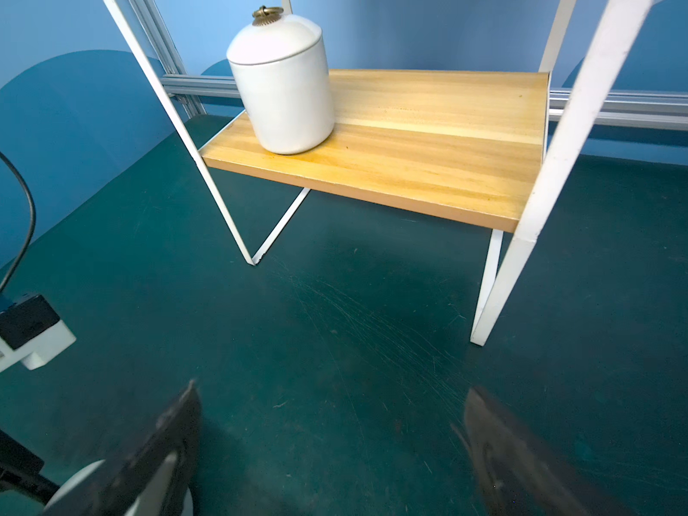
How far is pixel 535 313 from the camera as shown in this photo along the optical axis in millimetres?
324

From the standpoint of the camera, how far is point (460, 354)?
0.307 meters

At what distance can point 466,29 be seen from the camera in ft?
1.349

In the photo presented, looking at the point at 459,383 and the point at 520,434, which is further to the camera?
the point at 459,383

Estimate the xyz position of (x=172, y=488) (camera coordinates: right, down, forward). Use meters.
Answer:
(-0.045, 0.056, 0.076)

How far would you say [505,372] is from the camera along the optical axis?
293 mm

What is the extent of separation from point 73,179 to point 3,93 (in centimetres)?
15.2

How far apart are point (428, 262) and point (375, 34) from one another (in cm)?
35.7

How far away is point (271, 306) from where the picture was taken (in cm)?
36.2

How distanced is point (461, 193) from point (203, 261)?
0.364m

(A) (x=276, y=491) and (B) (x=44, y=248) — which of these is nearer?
(A) (x=276, y=491)

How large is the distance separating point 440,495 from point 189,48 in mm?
841

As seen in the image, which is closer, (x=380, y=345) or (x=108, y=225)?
(x=380, y=345)

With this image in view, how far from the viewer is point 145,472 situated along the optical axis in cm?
7.0

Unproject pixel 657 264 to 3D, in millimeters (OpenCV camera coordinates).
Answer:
(348, 6, 344)

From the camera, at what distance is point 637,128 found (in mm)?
425

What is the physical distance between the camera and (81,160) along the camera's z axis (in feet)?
1.778

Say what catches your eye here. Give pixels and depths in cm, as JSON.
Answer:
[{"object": "shelved canister", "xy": [282, 90], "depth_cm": 21.7}]
